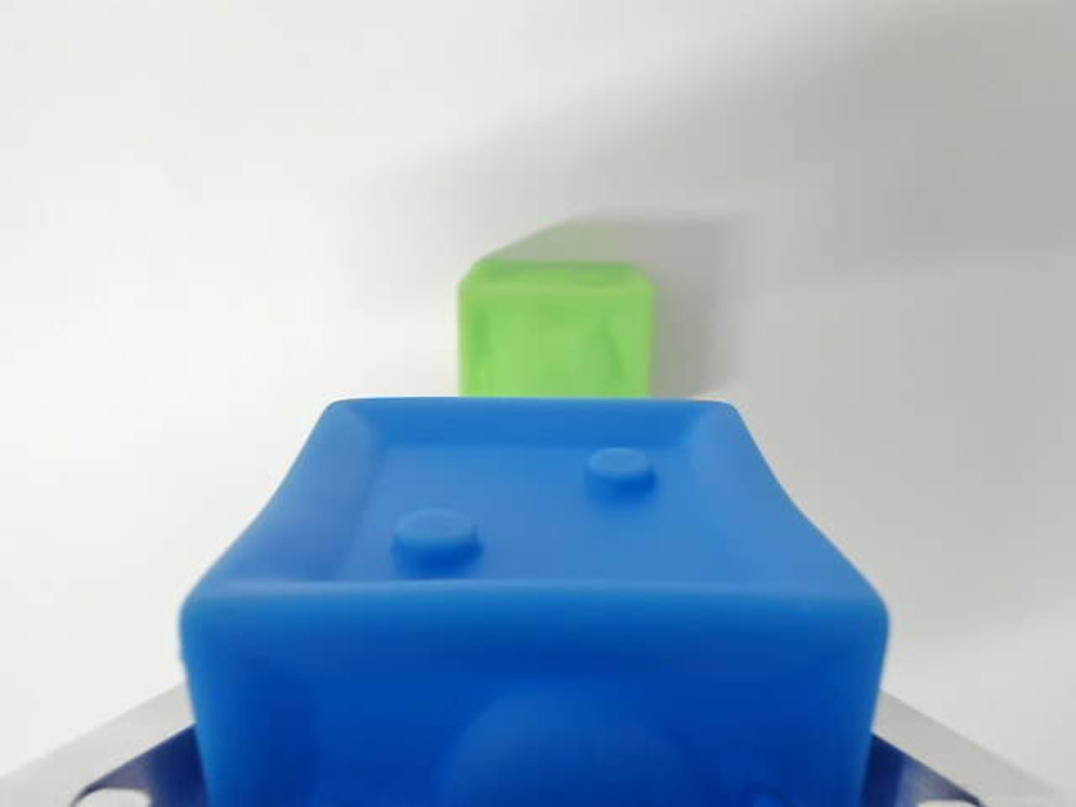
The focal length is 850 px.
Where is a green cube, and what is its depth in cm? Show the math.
Pixel: (559, 328)
Edge pixels: (461, 327), (651, 327)
Size in pixels = 651 - 461 = 190 px
Physical size ≈ 5.1 cm
Distance = focal length × physical size / size in pixels = 850 × 5.1 / 190 = 22.8 cm
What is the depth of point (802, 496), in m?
0.296
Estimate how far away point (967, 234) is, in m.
0.271
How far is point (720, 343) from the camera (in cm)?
28.1
